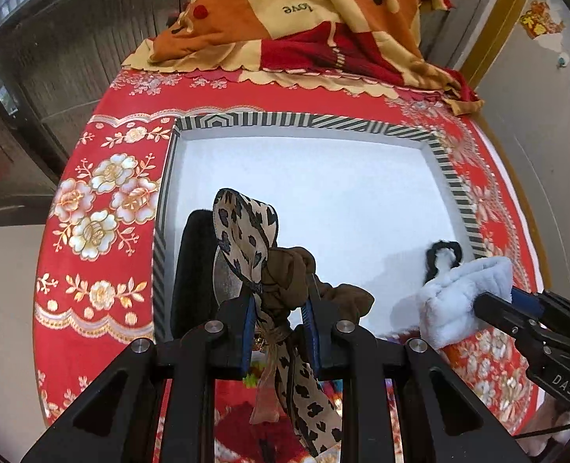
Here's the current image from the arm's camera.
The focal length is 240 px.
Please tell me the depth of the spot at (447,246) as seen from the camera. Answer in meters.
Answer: 0.226 m.
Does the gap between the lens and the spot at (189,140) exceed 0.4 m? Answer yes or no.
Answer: No.
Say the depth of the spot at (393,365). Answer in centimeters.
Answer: 6.3 cm.
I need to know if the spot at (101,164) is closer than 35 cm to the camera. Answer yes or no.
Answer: Yes.
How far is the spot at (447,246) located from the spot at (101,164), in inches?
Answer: 16.4 in.
